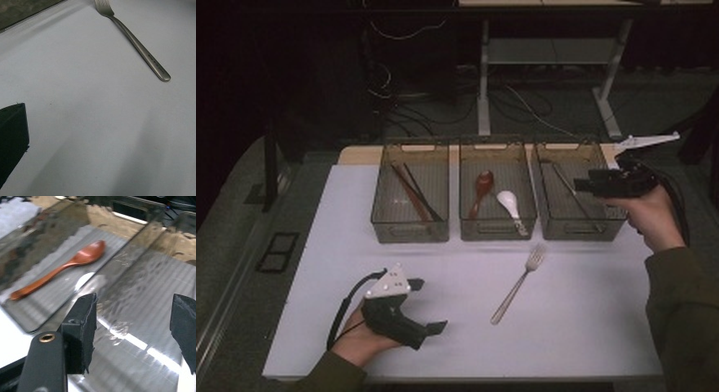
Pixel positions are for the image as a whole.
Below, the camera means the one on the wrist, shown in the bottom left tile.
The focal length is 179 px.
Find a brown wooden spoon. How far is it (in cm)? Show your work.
Pixel: (65, 266)
Edge pixels: (10, 293), (105, 246)
Apparent size = √((105 − 10)² + (293 − 246)²) = 106 px
True size ≈ 17.9 cm
Distance = focal length × true size ÷ apparent size = 179 × 17.9 ÷ 106 = 30.2 cm
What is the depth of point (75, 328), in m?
0.069
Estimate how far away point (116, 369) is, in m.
0.211
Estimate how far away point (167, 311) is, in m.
0.247
